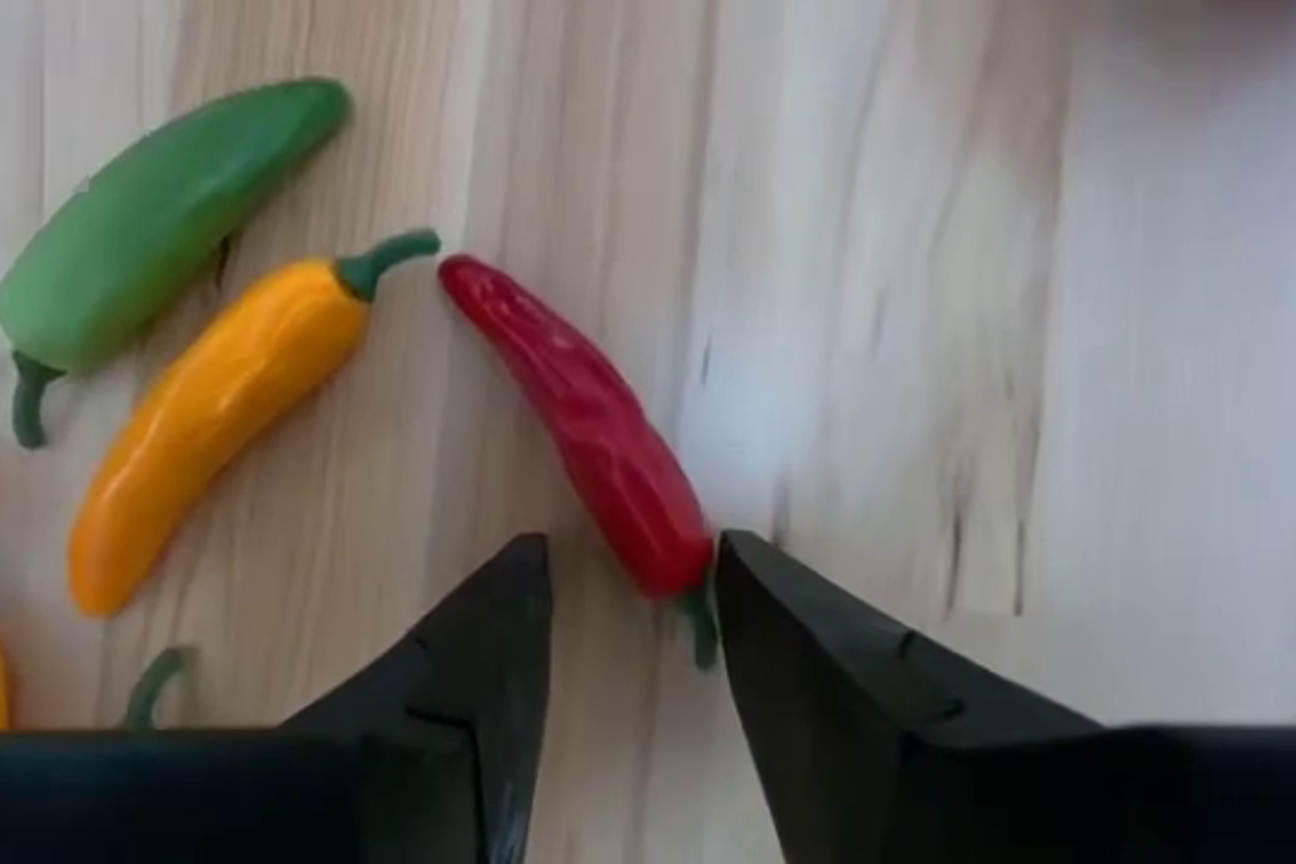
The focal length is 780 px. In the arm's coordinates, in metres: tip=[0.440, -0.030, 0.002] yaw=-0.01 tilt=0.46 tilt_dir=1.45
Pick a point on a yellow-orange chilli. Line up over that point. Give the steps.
Yellow-orange chilli: at (224, 421)
Spot straight below the gripper: (633, 568)
Gap right in the picture ≈ -0.053 m
Gap up in the picture ≈ 0.019 m
Picture right, in the arm's axes = (cos(yaw), sin(yaw)) = (cos(-0.01), sin(-0.01)) = (1.000, -0.010)
Picture up, in the arm's axes = (-sin(yaw), cos(yaw)) = (0.010, 1.000)
Move = gap right × picture right + gap up × picture up = -0.053 × (1.000, -0.010) + 0.019 × (0.010, 1.000) = (-0.053, 0.020) m
New position = tip + move = (0.440, -0.030) + (-0.053, 0.020) = (0.387, -0.010) m
Length of the move = √((-0.053)² + 0.020²) = 0.057 m
Lined up already (within 0.02 m)? 0.057 ≥ 0.02, so no
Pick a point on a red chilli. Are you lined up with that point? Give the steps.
Red chilli: at (586, 426)
Spot straight below the gripper: (633, 568)
Gap right in the picture ≈ -0.007 m
Gap up in the picture ≈ 0.019 m
Picture right, in the arm's axes = (cos(yaw), sin(yaw)) = (cos(-0.01), sin(-0.01)) = (1.000, -0.010)
Picture up, in the arm's axes = (-sin(yaw), cos(yaw)) = (0.010, 1.000)
Move = gap right × picture right + gap up × picture up = -0.007 × (1.000, -0.010) + 0.019 × (0.010, 1.000) = (-0.007, 0.019) m
New position = tip + move = (0.440, -0.030) + (-0.007, 0.019) = (0.433, -0.011) m
Length of the move = √((-0.007)² + 0.019²) = 0.02025 m
Lined up (within 0.02 m)? 0.02025 ≥ 0.02, so no
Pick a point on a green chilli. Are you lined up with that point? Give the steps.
Green chilli: at (150, 214)
Spot straight below the gripper: (633, 568)
Gap right in the picture ≈ -0.063 m
Gap up in the picture ≈ 0.046 m
Picture right, in the arm's axes = (cos(yaw), sin(yaw)) = (cos(-0.01), sin(-0.01)) = (1.000, -0.010)
Picture up, in the arm's axes = (-sin(yaw), cos(yaw)) = (0.010, 1.000)
Move = gap right × picture right + gap up × picture up = -0.063 × (1.000, -0.010) + 0.046 × (0.010, 1.000) = (-0.063, 0.047) m
New position = tip + move = (0.440, -0.030) + (-0.063, 0.047) = (0.377, 0.017) m
Length of the move = √((-0.063)² + 0.047²) = 0.079 m
Lined up (within 0.02 m)? 0.079 ≥ 0.02, so no
